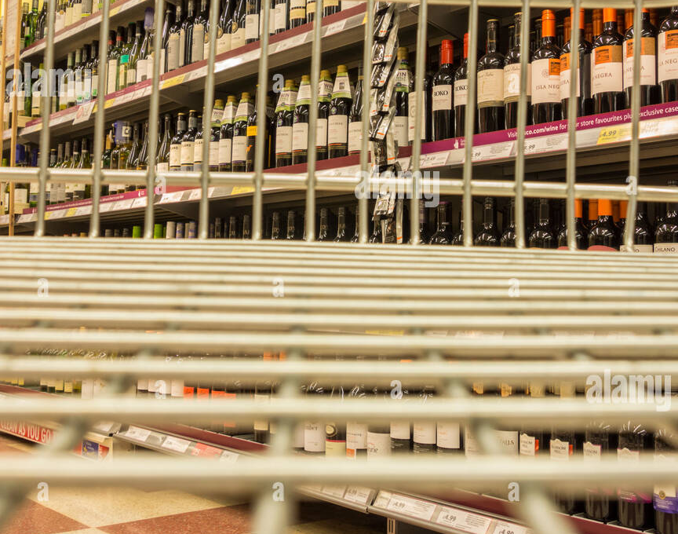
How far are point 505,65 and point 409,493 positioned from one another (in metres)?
1.29

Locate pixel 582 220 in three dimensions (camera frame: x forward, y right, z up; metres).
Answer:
(2.39, 0.74, 0.14)

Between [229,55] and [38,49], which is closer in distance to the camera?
[229,55]

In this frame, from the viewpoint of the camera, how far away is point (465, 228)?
115cm

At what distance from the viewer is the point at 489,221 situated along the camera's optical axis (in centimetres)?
254

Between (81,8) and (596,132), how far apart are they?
3958 mm

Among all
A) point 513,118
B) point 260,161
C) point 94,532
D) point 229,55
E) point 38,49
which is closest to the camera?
point 260,161

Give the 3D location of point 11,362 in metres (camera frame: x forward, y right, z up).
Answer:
(0.31, -0.12, -0.04)

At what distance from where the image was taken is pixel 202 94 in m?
3.81

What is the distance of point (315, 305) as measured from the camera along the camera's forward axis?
1.46 ft

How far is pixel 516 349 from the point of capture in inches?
13.7

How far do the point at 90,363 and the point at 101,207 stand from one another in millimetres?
3711

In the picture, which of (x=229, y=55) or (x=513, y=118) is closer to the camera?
(x=513, y=118)

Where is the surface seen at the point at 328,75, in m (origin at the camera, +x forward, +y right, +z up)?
(3.12, -0.04, 0.75)

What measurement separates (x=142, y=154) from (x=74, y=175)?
3.55 metres

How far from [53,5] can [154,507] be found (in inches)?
88.3

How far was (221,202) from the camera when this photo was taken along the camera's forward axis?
3.72 metres

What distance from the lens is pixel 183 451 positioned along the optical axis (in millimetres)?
3227

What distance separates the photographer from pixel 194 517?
288 cm

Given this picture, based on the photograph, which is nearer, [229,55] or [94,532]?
[94,532]

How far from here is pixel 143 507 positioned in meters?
3.02

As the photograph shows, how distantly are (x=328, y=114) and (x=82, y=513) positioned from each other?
1.68m

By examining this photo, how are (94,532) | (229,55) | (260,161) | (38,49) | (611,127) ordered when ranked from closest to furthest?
1. (260,161)
2. (611,127)
3. (94,532)
4. (229,55)
5. (38,49)
